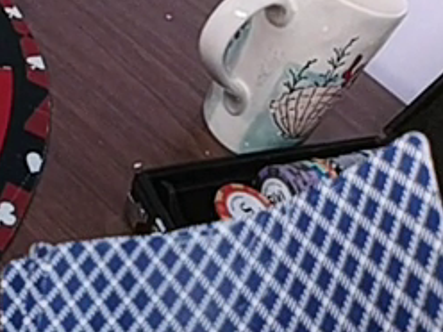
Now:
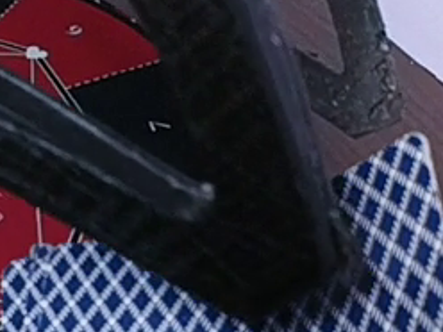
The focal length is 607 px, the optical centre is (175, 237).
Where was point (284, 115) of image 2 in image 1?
moved
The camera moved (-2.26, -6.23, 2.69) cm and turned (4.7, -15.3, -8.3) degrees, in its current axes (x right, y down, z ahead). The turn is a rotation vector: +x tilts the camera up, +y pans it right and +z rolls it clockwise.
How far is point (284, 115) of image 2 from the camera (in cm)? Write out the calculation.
Same point in image 1: it moved, so can't triangulate
Depth ≈ 5.7 cm
